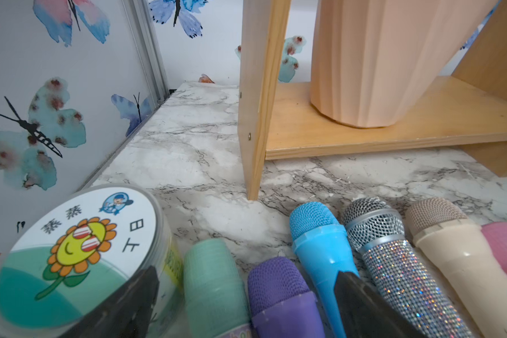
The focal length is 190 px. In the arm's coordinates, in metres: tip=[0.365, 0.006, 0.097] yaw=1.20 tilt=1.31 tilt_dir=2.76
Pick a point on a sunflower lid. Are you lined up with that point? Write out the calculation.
Sunflower lid: at (78, 247)
Going straight down, the gripper lands at: (244, 310)
Error right in the picture: about -0.092 m
Error up in the picture: about 0.015 m
Picture right, in the arm's axes = (cos(yaw), sin(yaw)) = (cos(1.20), sin(1.20)) = (0.362, 0.932)
Picture up, in the arm's axes = (-sin(yaw), cos(yaw)) = (-0.932, 0.362)
Move = error right * picture right + error up * picture up = -0.092 * (0.362, 0.932) + 0.015 * (-0.932, 0.362) = (-0.047, -0.080) m
Goal = tip + move = (0.365, 0.006) + (-0.047, -0.080) = (0.318, -0.074) m
Length of the move = sqrt((-0.047)^2 + (-0.080)^2) = 0.093 m
Lined up (within 0.02 m)? 0.093 >= 0.02, so no
